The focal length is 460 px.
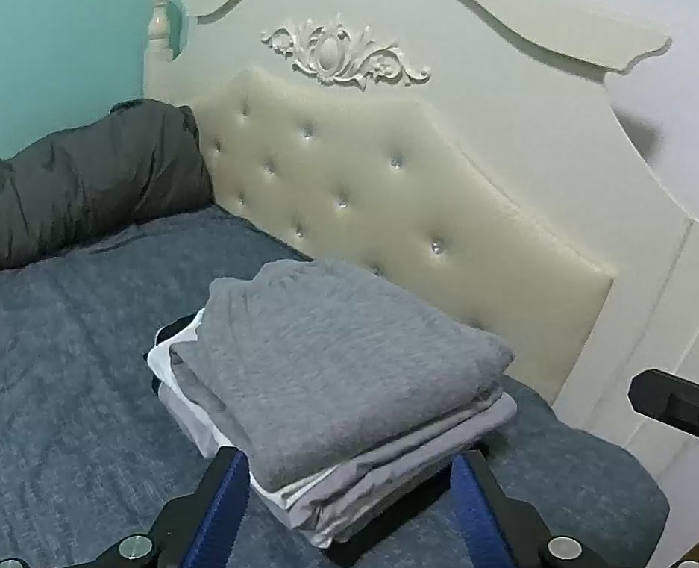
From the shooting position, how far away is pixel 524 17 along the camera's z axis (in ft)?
1.421

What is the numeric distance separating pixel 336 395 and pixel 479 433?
0.153 metres

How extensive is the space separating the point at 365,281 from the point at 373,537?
0.855 ft

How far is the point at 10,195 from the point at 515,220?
2.977ft

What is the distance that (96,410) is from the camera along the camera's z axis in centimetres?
50.8

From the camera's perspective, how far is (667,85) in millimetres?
423

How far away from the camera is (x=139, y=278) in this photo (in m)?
0.763

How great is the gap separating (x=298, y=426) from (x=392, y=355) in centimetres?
10.0

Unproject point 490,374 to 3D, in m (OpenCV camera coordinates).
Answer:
(0.124, 0.078, 0.379)

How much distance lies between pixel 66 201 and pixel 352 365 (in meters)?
0.729

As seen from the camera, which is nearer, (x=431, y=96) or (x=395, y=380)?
(x=395, y=380)

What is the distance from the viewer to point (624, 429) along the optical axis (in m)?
0.514

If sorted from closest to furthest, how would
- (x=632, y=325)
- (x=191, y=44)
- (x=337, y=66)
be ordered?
(x=632, y=325) → (x=337, y=66) → (x=191, y=44)

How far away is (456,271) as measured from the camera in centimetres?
62.9

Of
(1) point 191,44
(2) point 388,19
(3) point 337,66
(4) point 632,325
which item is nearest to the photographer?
(4) point 632,325

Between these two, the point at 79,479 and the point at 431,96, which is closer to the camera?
the point at 79,479

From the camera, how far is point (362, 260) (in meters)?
0.743

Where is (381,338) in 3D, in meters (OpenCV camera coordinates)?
(0.027, 0.045, 0.377)

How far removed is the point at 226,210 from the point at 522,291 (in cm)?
66.2

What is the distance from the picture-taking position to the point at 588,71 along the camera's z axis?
0.420 m

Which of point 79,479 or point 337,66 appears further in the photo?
point 337,66

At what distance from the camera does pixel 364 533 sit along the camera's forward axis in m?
0.408

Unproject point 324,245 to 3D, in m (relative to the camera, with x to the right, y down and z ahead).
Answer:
(-0.044, -0.067, 0.795)
